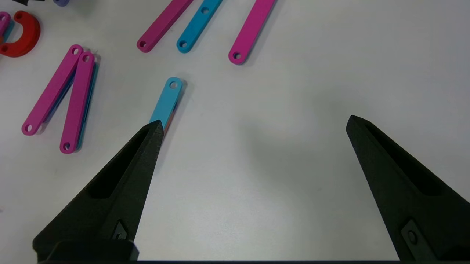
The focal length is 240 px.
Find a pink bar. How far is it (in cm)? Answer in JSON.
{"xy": [252, 28], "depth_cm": 27.3}
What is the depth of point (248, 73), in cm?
27.7
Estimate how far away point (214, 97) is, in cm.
27.8
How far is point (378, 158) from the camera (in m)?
0.094
